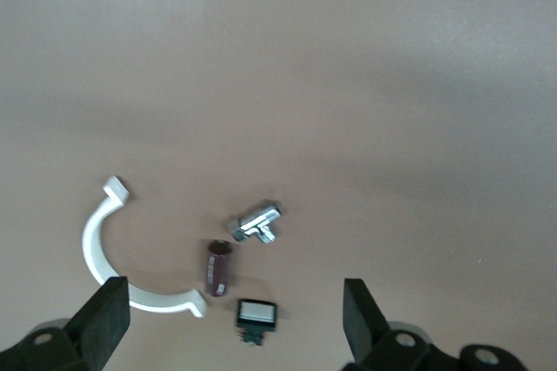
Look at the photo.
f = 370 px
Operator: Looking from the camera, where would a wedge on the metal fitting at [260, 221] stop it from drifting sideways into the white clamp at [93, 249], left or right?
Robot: Left.
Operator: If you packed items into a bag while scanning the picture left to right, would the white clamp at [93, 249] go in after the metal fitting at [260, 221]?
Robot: No.
